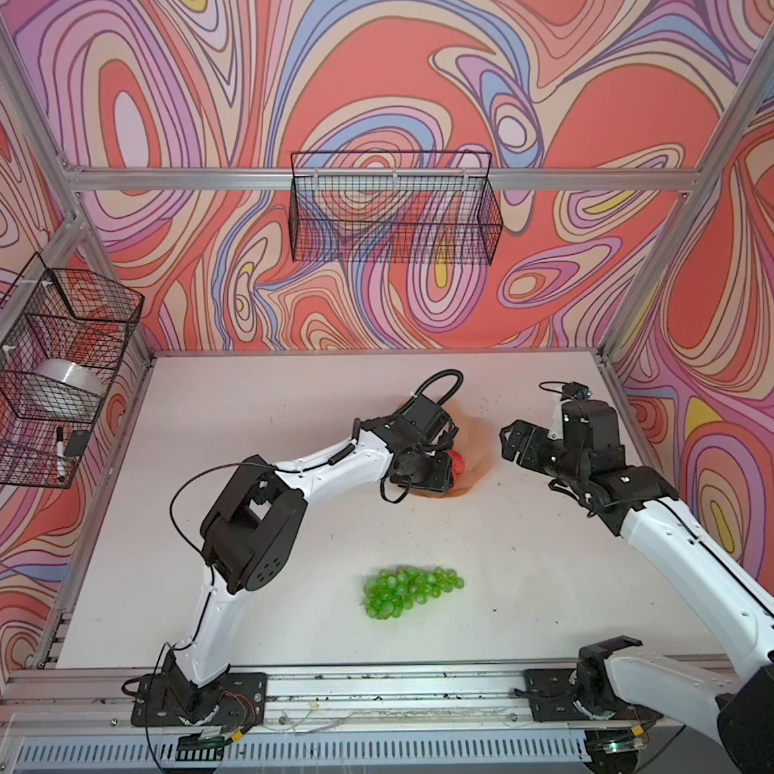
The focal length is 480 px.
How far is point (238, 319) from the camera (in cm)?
119.8
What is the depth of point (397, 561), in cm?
89.8
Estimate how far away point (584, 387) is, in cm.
74.3
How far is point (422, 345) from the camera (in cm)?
127.9
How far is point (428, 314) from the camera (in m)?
1.206
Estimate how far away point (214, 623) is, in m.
0.582
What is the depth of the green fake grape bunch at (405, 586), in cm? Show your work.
True size ≈ 15.7 cm
Edges: (364, 606), (446, 567)
Apparent size = √((446 − 364)² + (606 − 567)²) = 91 px
Distance from the camera = focal length × true size ÷ apparent size = 480 × 15.7 ÷ 91 = 82.8 cm
